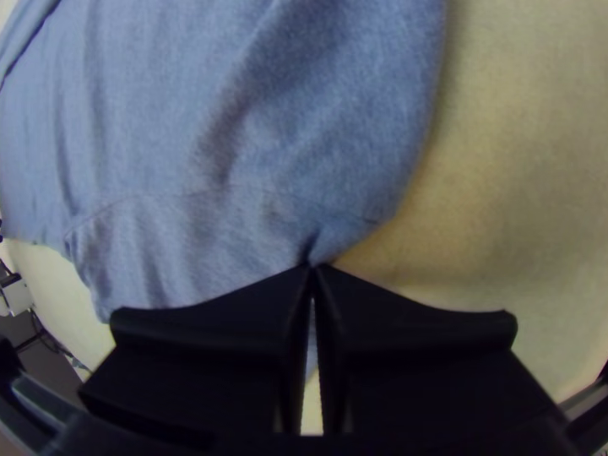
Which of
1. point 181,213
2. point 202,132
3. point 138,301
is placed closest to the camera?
point 202,132

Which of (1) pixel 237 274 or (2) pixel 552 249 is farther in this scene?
(1) pixel 237 274

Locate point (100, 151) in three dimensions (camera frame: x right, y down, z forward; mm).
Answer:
(-120, -40, 135)

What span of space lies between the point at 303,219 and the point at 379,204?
0.03 meters

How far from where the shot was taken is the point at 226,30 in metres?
0.09

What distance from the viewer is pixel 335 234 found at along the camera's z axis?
0.10 meters

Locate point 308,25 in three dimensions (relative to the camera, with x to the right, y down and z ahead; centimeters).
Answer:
(0.1, -6.5, 7.8)

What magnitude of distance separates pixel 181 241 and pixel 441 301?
0.12 meters

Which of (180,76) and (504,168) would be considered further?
(180,76)

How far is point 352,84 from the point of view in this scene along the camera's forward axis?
0.08 meters

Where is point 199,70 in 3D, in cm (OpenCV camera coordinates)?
(-4.3, -6.2, 9.9)

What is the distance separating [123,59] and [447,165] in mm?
164

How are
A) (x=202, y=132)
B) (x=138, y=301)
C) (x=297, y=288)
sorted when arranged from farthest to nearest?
(x=138, y=301)
(x=202, y=132)
(x=297, y=288)

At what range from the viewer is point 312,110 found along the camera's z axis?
0.300 ft

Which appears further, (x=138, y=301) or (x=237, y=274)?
(x=138, y=301)

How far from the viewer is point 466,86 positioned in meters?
0.08

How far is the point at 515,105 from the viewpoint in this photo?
0.07 meters

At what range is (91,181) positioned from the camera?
145mm

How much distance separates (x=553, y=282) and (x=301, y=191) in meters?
0.11

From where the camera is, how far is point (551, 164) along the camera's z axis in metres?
0.07

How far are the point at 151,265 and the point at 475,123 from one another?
16.5cm

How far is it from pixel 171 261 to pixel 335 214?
0.09 metres

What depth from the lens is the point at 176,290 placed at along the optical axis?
0.474ft
